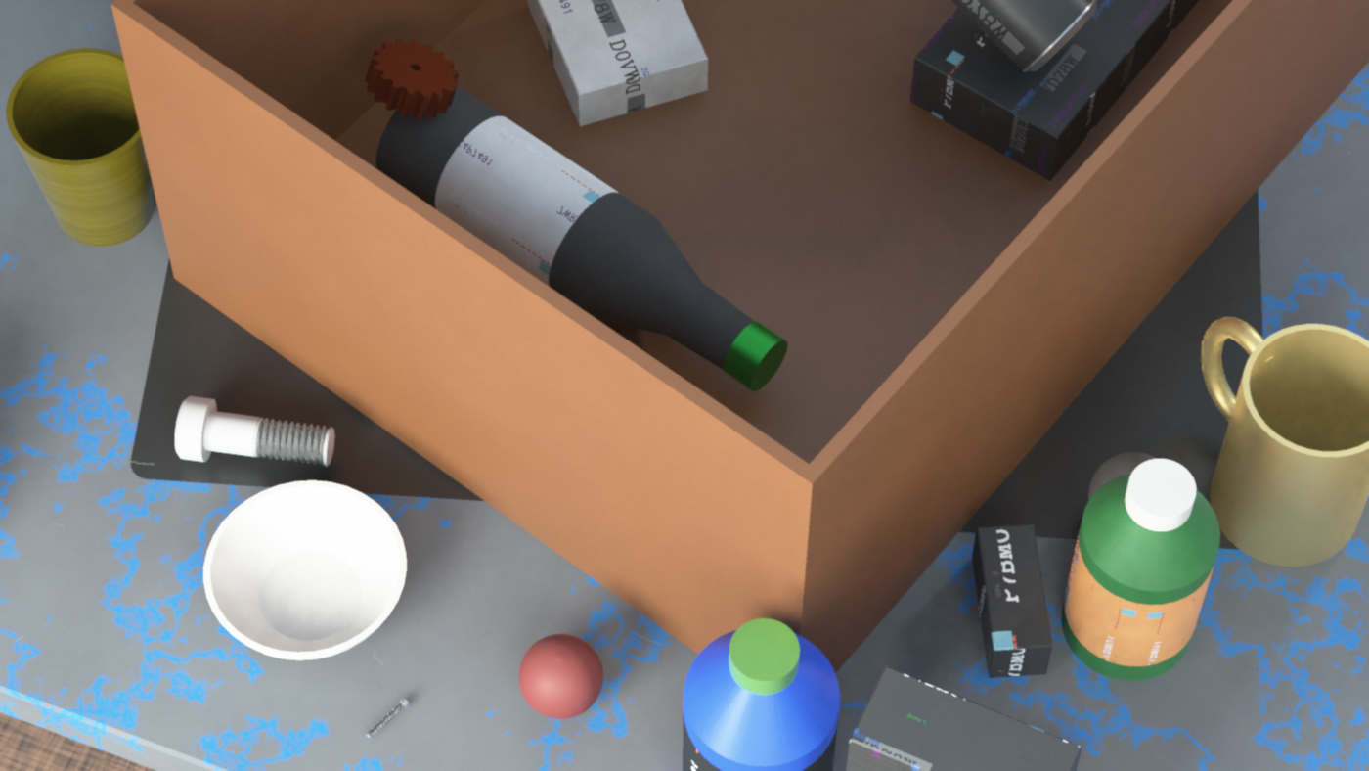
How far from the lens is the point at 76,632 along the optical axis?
151.0cm

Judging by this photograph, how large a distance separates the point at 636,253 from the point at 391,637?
22.3 centimetres

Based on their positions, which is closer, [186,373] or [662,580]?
[662,580]

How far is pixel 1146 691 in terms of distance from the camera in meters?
1.497

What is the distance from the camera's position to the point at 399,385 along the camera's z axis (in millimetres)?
1519

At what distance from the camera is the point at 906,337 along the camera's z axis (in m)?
1.598

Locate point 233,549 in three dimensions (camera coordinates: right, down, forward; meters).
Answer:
(-0.216, 0.078, 1.512)

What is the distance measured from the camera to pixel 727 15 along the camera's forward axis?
1708 millimetres

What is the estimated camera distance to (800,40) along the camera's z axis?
5.575ft

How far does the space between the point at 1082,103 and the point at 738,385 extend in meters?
0.235

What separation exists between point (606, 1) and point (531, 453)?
0.314 metres

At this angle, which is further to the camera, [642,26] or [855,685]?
[642,26]

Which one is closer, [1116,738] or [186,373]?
[1116,738]

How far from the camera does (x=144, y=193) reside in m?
1.608

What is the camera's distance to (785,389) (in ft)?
5.187

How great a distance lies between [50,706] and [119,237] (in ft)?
0.867

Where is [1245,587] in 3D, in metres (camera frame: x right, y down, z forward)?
(0.270, 0.097, 1.527)
